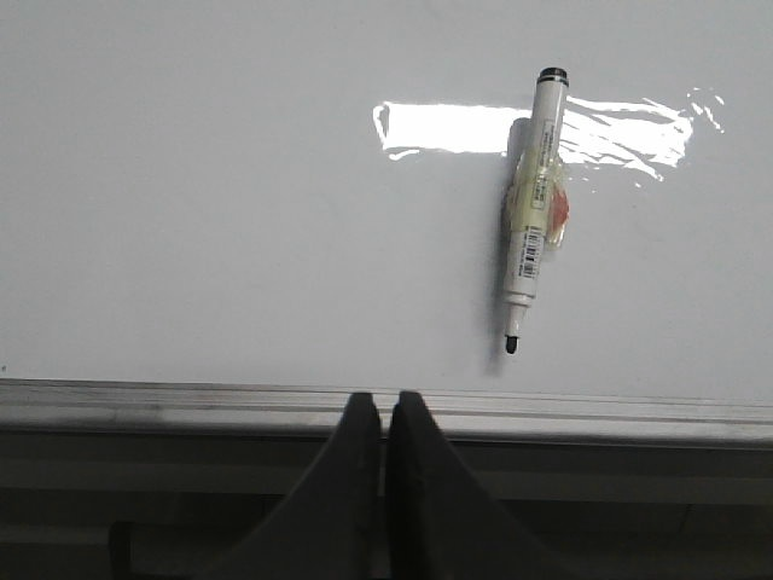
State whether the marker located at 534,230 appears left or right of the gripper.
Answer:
Right
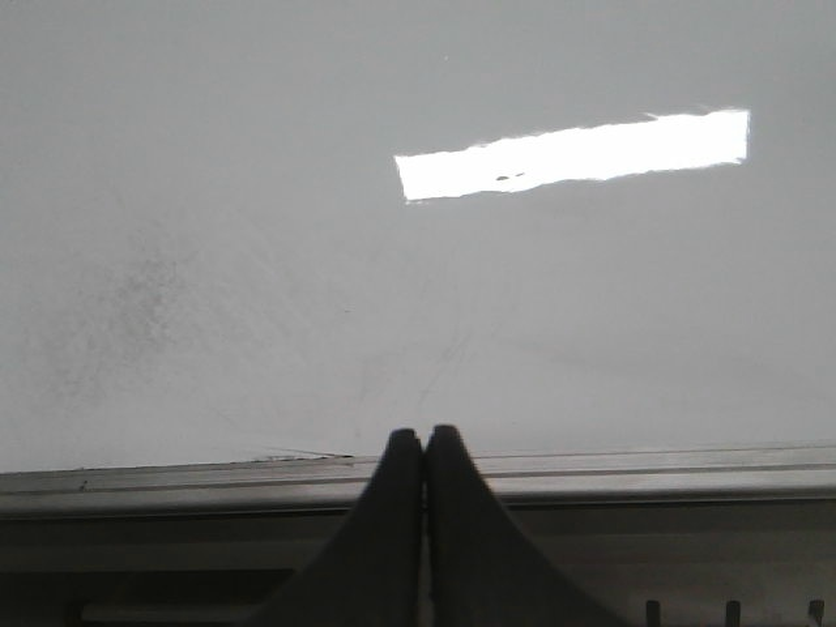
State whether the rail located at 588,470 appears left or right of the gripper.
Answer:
Right
